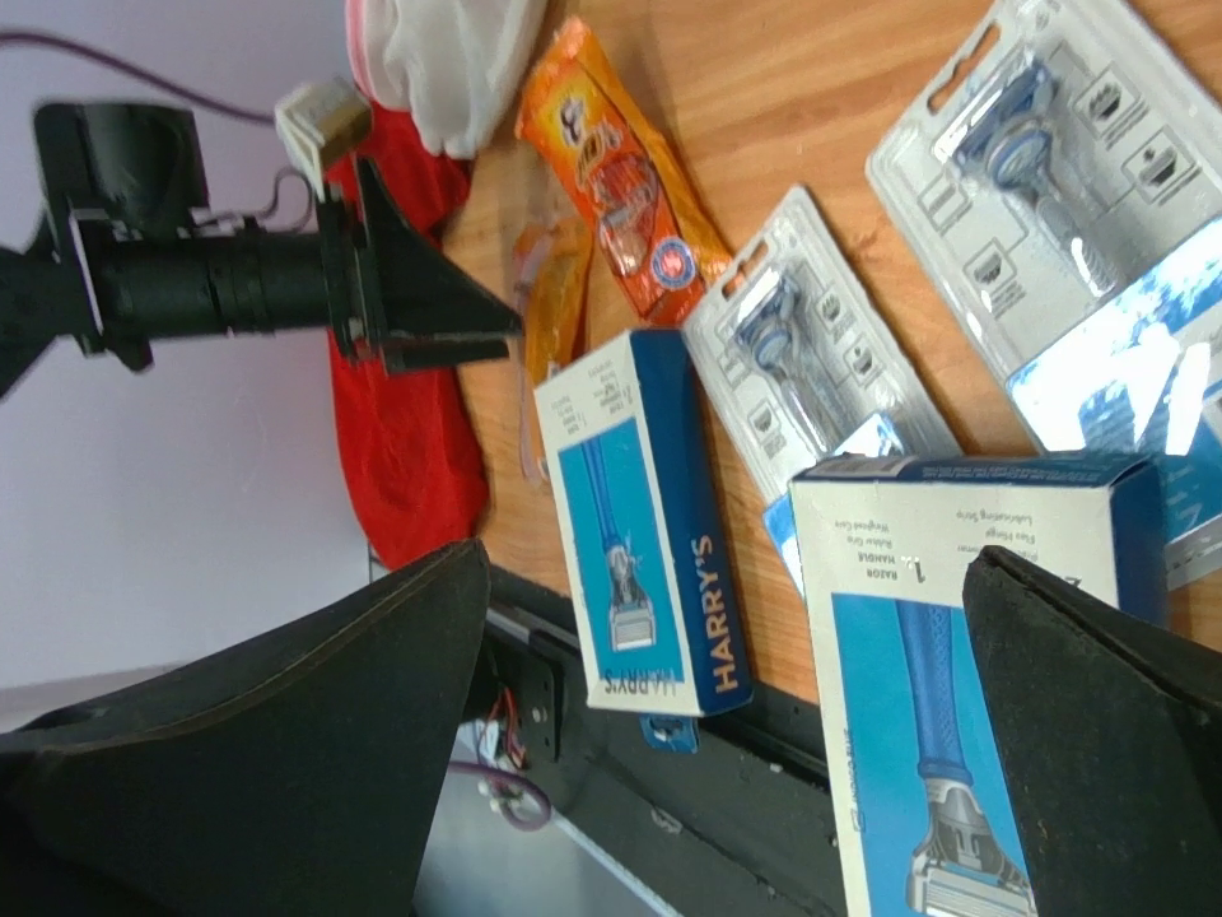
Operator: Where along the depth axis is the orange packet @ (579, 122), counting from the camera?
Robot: 42.6 centimeters
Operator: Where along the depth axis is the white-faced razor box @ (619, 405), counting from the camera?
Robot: 41.9 centimeters
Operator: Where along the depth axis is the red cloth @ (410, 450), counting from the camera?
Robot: 72.8 centimeters
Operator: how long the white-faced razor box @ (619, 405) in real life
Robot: 18.6 centimeters
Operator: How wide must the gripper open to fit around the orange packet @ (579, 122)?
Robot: 5.9 centimeters
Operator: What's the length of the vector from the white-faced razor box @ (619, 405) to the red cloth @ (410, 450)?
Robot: 38.3 centimeters
